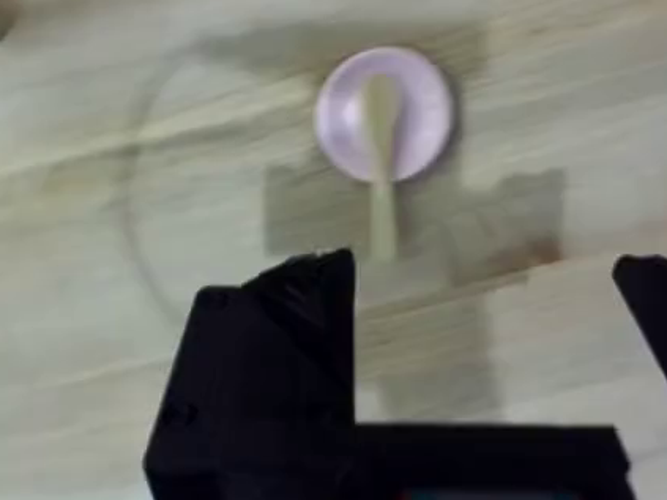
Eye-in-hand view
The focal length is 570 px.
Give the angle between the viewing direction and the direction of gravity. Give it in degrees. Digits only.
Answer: 13
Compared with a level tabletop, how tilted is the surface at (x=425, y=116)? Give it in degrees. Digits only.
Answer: 6
